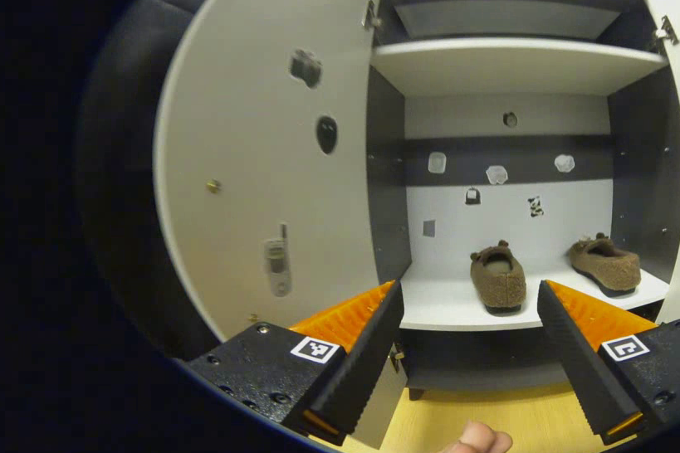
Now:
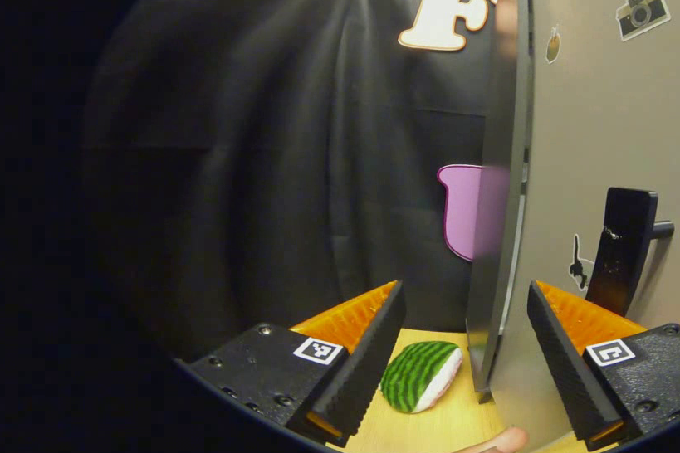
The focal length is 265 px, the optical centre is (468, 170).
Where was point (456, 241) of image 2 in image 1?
hidden
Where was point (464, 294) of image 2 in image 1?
hidden
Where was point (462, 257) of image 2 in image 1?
hidden
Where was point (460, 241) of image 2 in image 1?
hidden
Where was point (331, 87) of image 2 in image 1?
hidden
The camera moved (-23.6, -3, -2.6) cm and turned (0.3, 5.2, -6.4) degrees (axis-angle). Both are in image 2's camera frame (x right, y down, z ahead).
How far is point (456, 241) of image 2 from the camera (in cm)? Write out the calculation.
Same point in image 1: hidden, so can't triangulate
Estimated depth ≈ 66.5 cm
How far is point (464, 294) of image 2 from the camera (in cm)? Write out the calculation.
Same point in image 1: hidden, so can't triangulate
Estimated depth ≈ 68.9 cm
